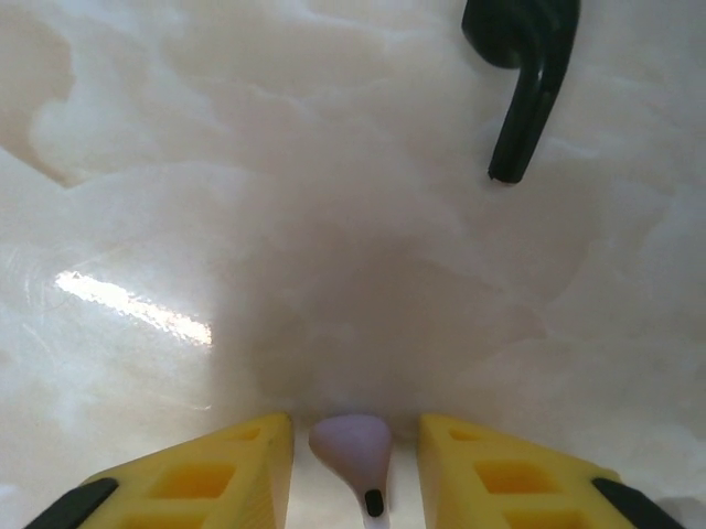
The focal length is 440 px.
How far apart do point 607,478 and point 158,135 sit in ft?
0.298

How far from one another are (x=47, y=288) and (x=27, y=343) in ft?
0.045

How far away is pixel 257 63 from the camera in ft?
0.237

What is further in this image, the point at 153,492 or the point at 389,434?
the point at 389,434

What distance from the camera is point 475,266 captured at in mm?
82

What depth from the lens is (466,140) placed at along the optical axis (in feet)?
0.247

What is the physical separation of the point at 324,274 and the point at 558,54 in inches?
2.03

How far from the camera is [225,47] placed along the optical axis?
0.072 metres

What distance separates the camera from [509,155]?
70mm

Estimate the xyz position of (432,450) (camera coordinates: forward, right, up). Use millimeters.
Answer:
(77, 14, -32)

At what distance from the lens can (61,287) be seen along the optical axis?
3.31 inches

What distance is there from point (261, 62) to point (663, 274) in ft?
0.273

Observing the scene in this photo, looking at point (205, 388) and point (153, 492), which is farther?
point (205, 388)

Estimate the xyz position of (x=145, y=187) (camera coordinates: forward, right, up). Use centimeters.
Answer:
(7.8, -3.8, 1.5)

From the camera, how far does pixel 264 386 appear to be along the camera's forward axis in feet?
0.294

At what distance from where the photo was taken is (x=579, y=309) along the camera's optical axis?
0.275 feet

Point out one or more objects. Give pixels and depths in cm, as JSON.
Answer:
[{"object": "glossy black stemmed earbud", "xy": [524, 66], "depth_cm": 6.4}, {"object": "cream marbled tabletop", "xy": [221, 165], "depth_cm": 7.7}, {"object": "lilac stemmed earbud", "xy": [351, 443], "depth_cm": 8.4}]
